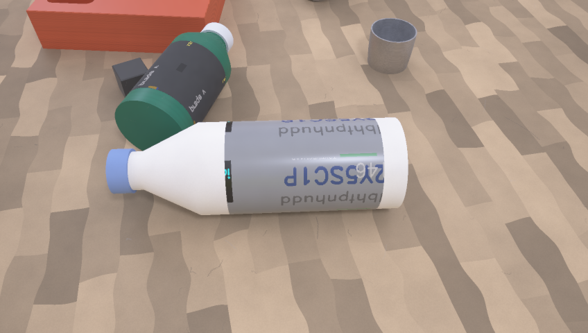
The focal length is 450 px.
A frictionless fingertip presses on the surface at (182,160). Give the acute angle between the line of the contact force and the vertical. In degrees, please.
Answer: 39
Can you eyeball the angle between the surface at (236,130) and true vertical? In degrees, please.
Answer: 83
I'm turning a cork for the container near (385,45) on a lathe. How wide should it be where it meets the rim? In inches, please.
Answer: 1.6
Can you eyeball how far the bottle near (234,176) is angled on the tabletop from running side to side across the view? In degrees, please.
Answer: 3
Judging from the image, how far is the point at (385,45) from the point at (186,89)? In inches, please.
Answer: 7.4
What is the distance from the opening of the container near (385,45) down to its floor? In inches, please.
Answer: 1.2
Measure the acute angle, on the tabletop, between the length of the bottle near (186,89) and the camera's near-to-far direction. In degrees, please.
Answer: 14
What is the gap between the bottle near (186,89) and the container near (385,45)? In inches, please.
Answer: 5.1
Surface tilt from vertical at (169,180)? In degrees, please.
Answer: 28
